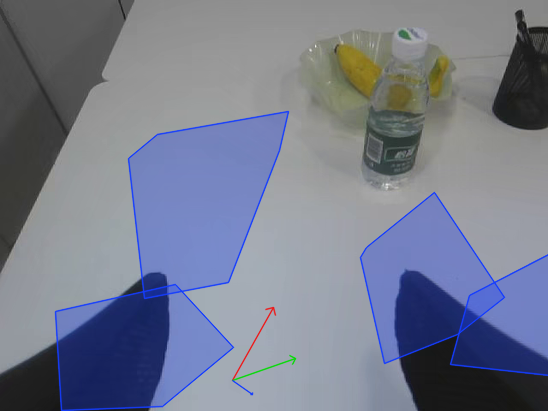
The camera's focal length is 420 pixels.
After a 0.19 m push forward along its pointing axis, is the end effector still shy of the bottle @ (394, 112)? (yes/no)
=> yes
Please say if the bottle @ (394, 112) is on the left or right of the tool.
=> From what I can see, right.
